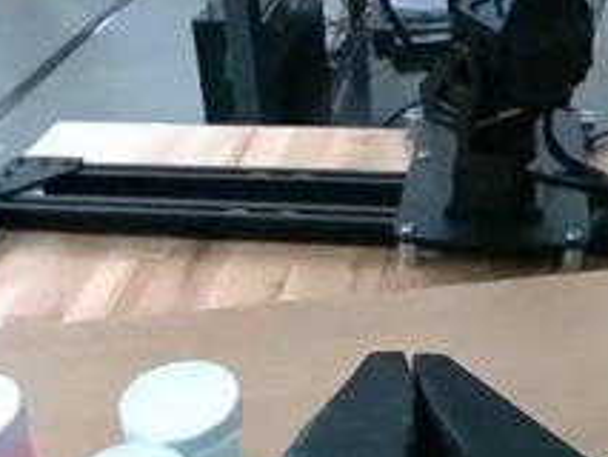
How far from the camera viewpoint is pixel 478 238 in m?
0.588

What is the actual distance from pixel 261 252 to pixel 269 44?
50.88 inches

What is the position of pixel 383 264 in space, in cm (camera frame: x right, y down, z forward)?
(5.4, 2.4, 61.3)

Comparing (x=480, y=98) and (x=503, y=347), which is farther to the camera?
(x=480, y=98)

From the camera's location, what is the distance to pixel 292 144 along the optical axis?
77.0 cm

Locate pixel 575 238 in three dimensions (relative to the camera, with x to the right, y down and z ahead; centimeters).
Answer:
(17.0, 0.6, 57.4)

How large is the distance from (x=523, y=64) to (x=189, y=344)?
319 millimetres

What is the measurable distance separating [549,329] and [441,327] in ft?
0.119

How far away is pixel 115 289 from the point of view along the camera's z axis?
0.614 m

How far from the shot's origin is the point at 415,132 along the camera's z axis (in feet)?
2.467

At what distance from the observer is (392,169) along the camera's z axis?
28.16 inches

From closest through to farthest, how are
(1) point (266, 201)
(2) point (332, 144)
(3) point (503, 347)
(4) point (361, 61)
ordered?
(3) point (503, 347) < (1) point (266, 201) < (2) point (332, 144) < (4) point (361, 61)

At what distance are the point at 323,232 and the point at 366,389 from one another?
1.791 feet

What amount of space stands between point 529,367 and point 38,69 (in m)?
3.327

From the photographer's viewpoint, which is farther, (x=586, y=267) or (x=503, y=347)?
(x=586, y=267)

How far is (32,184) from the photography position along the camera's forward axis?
0.718m

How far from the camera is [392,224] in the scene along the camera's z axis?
2.047ft

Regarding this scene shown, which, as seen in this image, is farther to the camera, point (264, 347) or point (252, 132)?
point (252, 132)

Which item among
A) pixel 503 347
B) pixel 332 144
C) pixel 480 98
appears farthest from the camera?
pixel 332 144

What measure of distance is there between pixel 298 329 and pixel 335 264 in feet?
0.988

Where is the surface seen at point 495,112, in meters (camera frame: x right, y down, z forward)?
(0.120, -0.072, 0.574)

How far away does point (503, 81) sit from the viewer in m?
0.558

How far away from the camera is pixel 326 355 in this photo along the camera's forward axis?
304mm
